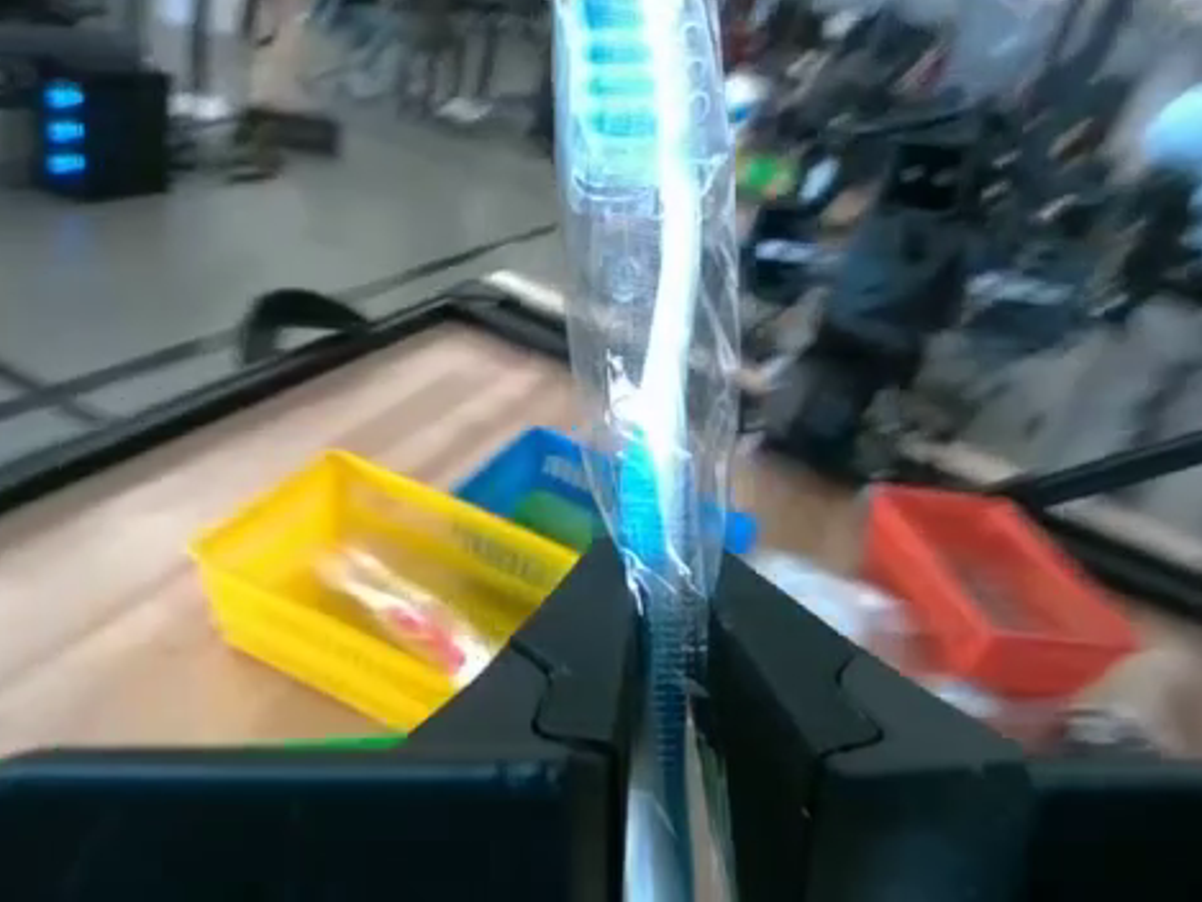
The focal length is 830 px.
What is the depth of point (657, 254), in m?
0.095
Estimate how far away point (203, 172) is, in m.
3.632
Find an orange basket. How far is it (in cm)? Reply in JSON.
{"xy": [1008, 567], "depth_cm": 58.3}
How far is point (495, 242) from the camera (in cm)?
373.0
